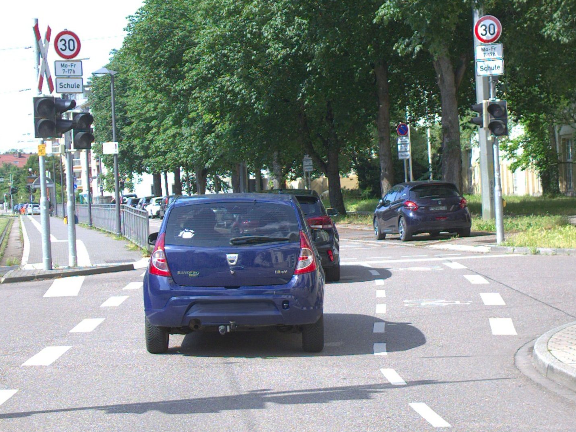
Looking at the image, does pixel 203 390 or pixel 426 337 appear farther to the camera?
pixel 426 337

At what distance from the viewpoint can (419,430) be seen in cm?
909

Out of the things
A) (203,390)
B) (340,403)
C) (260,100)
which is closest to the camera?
(340,403)

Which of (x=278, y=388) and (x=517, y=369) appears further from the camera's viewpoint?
(x=517, y=369)

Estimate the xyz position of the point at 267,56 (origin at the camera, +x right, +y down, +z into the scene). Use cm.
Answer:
(-71, -550, 4798)

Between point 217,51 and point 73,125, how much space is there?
23800 mm

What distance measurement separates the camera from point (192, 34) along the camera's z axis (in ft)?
174

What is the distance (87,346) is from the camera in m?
13.8

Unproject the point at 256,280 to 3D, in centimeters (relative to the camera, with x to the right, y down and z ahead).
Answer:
(-29, 58, 1258)

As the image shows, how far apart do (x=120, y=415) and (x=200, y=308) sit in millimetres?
2898

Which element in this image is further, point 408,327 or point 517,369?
point 408,327

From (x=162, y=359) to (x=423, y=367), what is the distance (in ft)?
8.06

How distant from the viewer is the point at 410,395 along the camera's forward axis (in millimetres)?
10563

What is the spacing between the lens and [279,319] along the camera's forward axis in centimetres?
1261

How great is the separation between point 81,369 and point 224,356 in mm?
1466

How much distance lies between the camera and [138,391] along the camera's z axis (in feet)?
35.4

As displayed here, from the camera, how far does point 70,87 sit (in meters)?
27.7

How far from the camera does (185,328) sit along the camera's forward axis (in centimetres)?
1264

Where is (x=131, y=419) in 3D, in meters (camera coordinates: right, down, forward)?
(-1.07, 1.38, 9.46)

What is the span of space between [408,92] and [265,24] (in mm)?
13077

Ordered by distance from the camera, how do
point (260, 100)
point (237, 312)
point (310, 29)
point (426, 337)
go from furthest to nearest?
1. point (260, 100)
2. point (310, 29)
3. point (426, 337)
4. point (237, 312)

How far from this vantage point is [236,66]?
172ft

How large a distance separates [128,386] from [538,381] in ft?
10.9
